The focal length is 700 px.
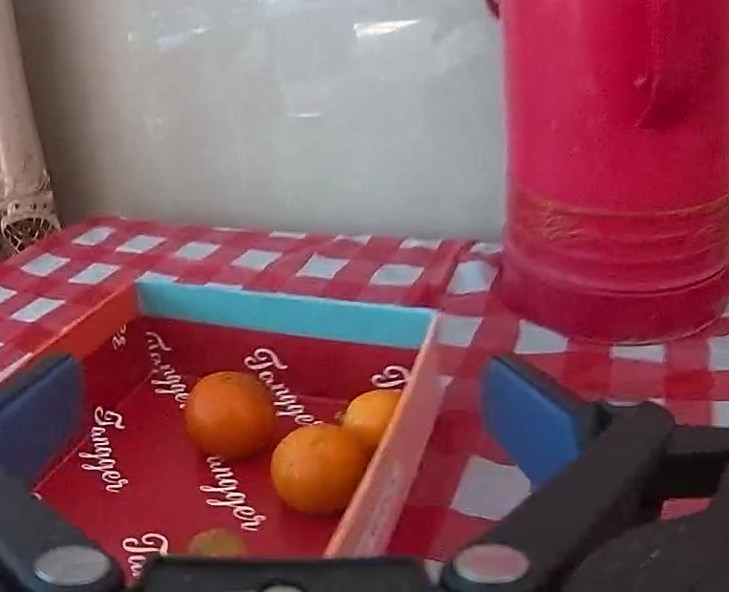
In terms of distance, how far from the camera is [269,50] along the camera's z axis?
0.56m

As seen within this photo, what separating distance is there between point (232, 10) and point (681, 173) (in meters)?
0.39

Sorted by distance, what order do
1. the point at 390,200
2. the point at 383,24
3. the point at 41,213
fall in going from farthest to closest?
the point at 41,213 > the point at 390,200 > the point at 383,24

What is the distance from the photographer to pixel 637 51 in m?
0.32

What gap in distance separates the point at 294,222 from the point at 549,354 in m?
0.30

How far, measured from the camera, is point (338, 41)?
54.0cm

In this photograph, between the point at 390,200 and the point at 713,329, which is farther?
the point at 390,200

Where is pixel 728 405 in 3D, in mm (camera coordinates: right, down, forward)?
(185, 60, 326)

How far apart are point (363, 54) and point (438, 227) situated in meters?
0.15

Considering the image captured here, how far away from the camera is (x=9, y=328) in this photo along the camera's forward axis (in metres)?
0.45

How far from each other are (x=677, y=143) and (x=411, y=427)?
0.661ft

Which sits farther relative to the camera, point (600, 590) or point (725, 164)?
point (725, 164)

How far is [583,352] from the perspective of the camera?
15.03 inches

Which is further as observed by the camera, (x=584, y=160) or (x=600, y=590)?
(x=584, y=160)

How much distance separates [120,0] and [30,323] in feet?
1.06

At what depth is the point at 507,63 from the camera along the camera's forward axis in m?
0.39

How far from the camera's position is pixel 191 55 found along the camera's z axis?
59.2cm

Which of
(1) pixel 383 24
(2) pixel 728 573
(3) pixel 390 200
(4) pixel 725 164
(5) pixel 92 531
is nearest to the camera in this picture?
(2) pixel 728 573

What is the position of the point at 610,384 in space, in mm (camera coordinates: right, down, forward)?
(129, 49, 358)

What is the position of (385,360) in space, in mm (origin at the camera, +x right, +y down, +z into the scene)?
(10, 31, 345)

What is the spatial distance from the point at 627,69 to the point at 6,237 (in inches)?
23.44

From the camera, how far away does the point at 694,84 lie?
0.33 m

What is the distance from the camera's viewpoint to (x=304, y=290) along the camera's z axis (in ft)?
1.59
